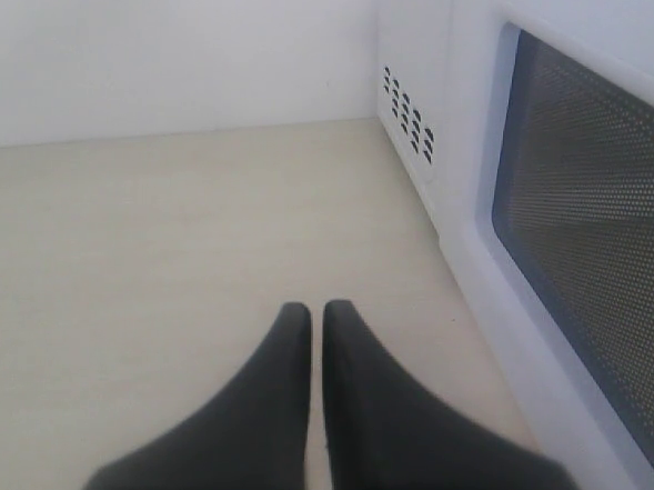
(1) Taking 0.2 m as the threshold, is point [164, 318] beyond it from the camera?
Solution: Yes
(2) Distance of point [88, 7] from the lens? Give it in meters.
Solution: ~0.548 m
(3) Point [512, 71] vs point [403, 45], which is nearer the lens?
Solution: Point [512, 71]
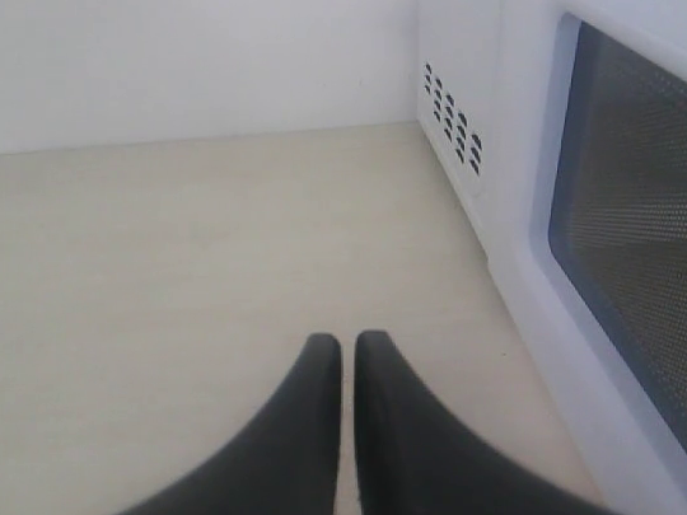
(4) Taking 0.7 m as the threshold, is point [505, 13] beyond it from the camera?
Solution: No
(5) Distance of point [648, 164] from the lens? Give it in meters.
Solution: ~0.237 m
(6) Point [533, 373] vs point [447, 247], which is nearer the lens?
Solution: Point [533, 373]
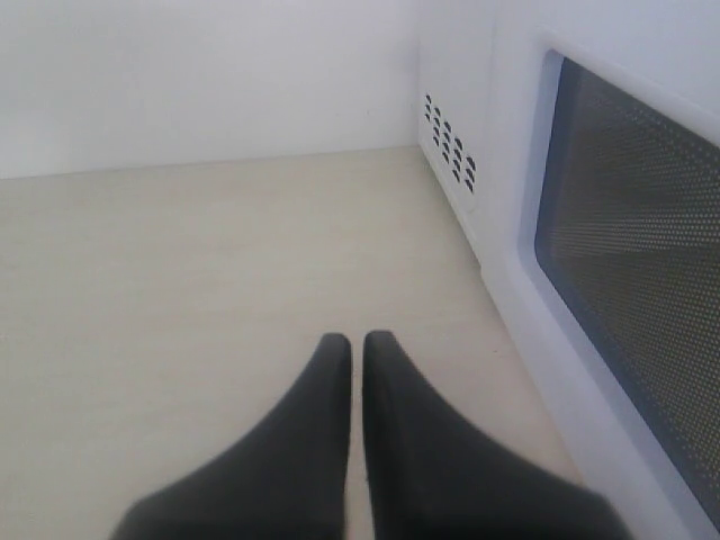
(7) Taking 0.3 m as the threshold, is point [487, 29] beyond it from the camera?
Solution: Yes
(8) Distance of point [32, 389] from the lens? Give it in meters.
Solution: ~0.369 m
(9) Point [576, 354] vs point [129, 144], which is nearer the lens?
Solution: Point [576, 354]
